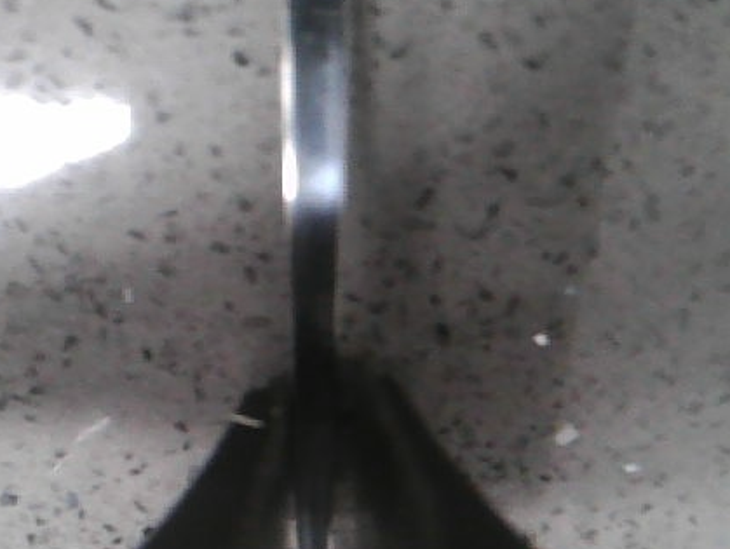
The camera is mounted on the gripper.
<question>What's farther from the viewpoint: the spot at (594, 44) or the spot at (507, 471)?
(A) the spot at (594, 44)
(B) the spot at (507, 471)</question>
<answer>(B)</answer>
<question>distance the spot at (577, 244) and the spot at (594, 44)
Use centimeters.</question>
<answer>2.8 centimeters</answer>
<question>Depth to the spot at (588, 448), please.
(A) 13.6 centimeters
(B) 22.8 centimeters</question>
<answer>(A)</answer>
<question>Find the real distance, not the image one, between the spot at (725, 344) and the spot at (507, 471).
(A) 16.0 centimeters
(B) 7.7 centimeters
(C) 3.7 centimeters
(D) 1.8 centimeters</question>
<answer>(C)</answer>
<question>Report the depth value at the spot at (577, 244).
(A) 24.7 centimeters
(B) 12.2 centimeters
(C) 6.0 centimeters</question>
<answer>(B)</answer>
